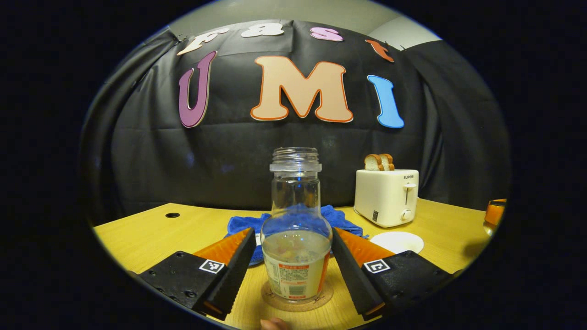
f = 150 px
The actual distance between point (345, 202) and point (289, 90) is close to 488 mm.
The nearer to the camera, of point (345, 202) and point (289, 90), is point (289, 90).
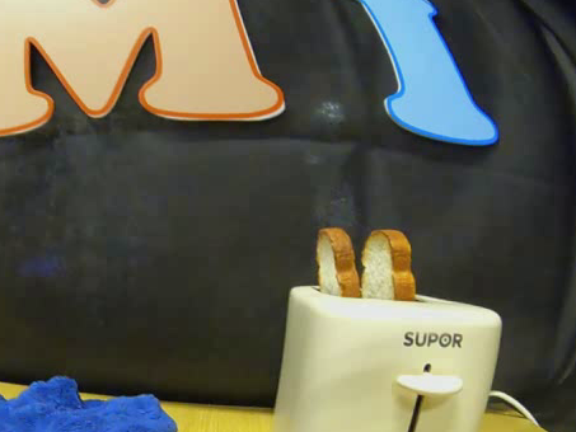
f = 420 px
The actual distance between point (177, 289) and point (99, 367) is close to 148 mm.
